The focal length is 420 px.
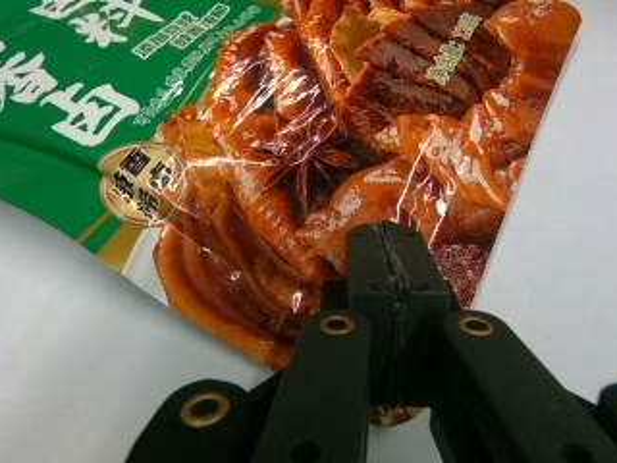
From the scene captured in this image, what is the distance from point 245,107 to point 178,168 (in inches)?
1.08

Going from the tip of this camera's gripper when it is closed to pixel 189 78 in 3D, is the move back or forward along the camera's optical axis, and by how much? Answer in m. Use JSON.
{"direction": "forward", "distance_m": 0.021}

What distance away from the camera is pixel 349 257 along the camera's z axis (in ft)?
0.274

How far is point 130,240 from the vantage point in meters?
0.110

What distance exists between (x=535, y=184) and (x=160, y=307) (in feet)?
0.374

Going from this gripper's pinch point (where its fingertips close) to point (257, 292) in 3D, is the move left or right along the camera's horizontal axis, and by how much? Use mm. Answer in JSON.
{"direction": "left", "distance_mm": 32}

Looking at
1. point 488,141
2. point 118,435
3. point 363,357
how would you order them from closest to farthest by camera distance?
point 363,357 < point 118,435 < point 488,141

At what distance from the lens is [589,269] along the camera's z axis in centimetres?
11.0

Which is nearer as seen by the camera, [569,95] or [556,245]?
[556,245]

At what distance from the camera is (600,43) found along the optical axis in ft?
0.483

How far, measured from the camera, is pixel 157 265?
4.27 inches

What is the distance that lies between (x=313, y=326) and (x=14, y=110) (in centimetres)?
11.9

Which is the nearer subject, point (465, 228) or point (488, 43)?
point (465, 228)

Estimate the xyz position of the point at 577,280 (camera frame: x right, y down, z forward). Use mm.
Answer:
(74, 14, 109)

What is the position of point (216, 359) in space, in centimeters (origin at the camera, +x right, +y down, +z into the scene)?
(-2.3, 3.2, 10.6)

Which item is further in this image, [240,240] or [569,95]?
[569,95]

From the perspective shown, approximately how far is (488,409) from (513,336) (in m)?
0.017

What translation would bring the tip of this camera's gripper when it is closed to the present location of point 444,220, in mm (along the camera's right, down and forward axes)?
(18, -9, 1)

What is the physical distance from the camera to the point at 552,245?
0.113 meters

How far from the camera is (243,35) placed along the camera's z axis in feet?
0.456

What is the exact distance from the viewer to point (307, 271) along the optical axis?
108 mm

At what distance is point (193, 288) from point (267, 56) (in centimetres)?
7.7

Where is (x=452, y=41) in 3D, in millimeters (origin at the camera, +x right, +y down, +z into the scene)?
(49, -65, 139)

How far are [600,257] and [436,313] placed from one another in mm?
72

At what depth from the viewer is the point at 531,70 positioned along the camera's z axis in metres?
0.134

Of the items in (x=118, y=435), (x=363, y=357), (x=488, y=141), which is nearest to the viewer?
(x=363, y=357)

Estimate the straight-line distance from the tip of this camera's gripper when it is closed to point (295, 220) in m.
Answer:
0.025
